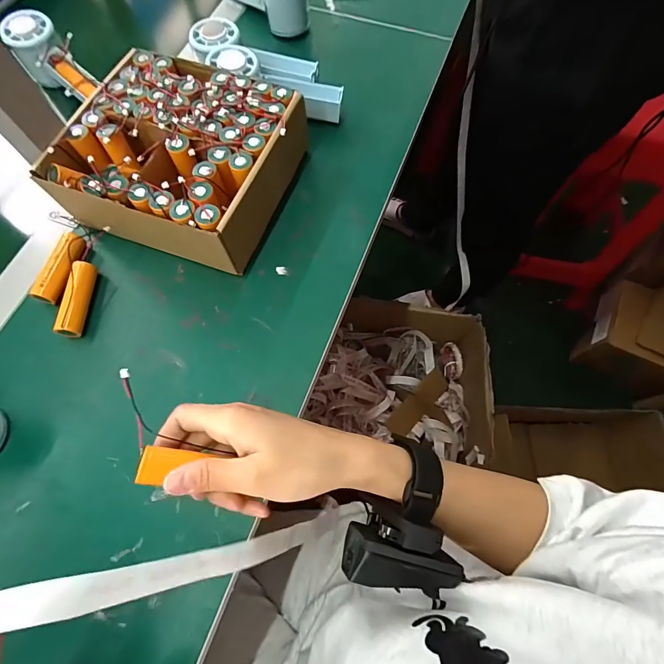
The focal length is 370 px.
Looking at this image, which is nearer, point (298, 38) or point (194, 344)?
point (194, 344)

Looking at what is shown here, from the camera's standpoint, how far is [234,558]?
0.279 m

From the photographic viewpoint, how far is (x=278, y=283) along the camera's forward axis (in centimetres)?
37.5

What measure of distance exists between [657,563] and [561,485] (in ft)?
0.402

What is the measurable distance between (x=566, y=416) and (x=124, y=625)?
3.066 feet

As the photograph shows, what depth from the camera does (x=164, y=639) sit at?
0.279m

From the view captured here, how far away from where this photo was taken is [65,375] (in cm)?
34.1

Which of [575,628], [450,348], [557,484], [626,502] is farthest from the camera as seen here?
[450,348]

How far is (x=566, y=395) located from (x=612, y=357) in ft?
0.542

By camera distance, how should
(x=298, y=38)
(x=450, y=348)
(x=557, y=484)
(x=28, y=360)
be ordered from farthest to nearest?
(x=450, y=348) > (x=298, y=38) > (x=28, y=360) > (x=557, y=484)

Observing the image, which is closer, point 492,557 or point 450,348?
point 492,557

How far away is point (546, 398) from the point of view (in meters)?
1.135

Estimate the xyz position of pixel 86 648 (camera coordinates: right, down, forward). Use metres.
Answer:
(-0.177, 0.228, 0.269)

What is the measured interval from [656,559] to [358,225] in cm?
33.5

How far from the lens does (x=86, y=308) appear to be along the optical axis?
356mm

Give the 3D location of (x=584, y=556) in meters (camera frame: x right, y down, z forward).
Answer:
(0.135, 0.120, 0.200)

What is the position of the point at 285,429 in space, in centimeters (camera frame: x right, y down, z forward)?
(-2.8, 5.7, 22.0)

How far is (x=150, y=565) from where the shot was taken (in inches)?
9.18

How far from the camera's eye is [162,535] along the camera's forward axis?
295mm

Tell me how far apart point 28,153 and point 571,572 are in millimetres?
524

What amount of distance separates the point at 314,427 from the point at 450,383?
0.706 meters

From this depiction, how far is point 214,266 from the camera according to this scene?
1.228ft
